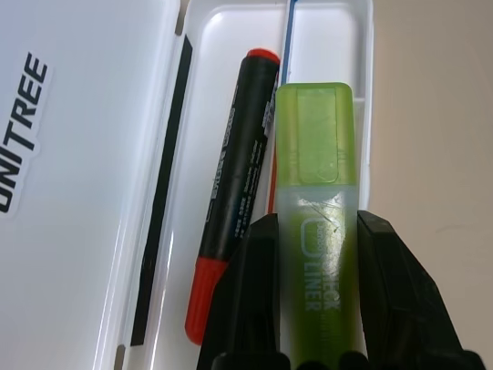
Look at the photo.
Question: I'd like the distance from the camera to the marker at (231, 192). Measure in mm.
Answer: Somewhere near 144 millimetres.

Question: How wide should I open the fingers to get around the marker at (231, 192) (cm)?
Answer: 1.7 centimetres wide.

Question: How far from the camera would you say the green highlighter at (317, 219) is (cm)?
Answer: 10.4 centimetres.

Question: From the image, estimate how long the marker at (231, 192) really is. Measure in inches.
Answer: 4.9 inches.

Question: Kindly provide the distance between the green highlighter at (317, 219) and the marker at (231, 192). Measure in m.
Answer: About 0.052 metres, straight-line.

